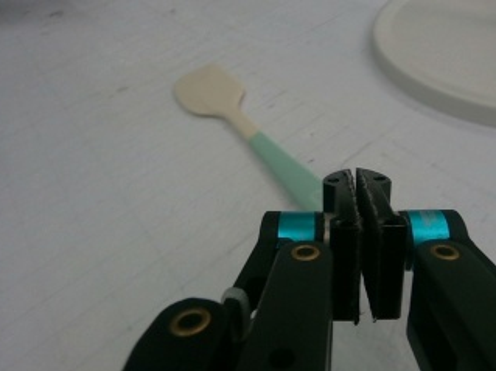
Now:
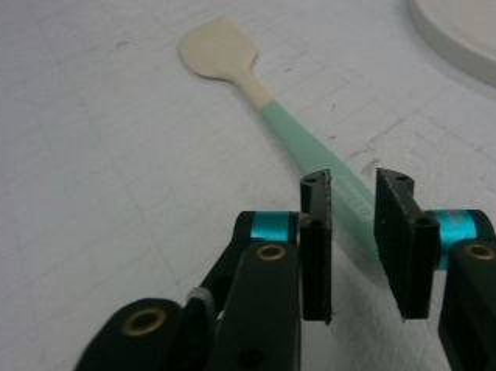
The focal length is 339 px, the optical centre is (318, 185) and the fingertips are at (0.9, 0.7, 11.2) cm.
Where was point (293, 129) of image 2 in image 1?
[277, 155]
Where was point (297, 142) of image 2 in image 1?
[282, 165]
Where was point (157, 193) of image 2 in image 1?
[160, 215]
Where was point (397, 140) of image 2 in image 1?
[366, 160]
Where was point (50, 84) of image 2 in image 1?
[57, 127]
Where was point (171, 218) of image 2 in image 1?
[174, 235]
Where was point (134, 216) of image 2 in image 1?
[140, 235]
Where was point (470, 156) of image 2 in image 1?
[427, 169]
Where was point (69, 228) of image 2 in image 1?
[81, 249]
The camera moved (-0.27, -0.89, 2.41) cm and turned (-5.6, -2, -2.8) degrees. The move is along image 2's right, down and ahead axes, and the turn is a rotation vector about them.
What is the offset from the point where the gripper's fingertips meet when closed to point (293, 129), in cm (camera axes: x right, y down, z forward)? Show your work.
In image 1: (277, 155)
Lens distortion: small
Without the rotation = (277, 155) rotated by (5.6, 2, 2.8) degrees = (291, 120)
Shift in y = 120 - 129 = -9 px, too small to triangulate
Depth ≈ 15.9 cm
Right of the camera = (x - centre x) × depth / focal length = (293 - 318) × 15.9 / 339 = -1.2 cm
Down from the camera = (y - centre y) × depth / focal length = (129 - 185) × 15.9 / 339 = -2.6 cm
Offset = (right, down, depth) - fingertips = (-1.2, -2.6, 15.9) - (0.9, 0.7, 11.2) = (-2.1, -3.3, 4.7) cm
If I closed now, would that point be between the fingertips? no
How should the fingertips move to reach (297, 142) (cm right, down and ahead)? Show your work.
In image 1: (282, 165)
Lens distortion: small, but the shift is too small to rely on once the turn is undone
Depth ≈ 15.4 cm
Right of the camera = (x - centre x) × depth / focal length = (297 - 318) × 15.4 / 339 = -1.0 cm
Down from the camera = (y - centre y) × depth / focal length = (142 - 185) × 15.4 / 339 = -2.0 cm
Offset = (right, down, depth) - fingertips = (-1.0, -2.0, 15.4) - (0.9, 0.7, 11.2) = (-1.9, -2.7, 4.2) cm
If I closed now, would that point be between the fingertips? no
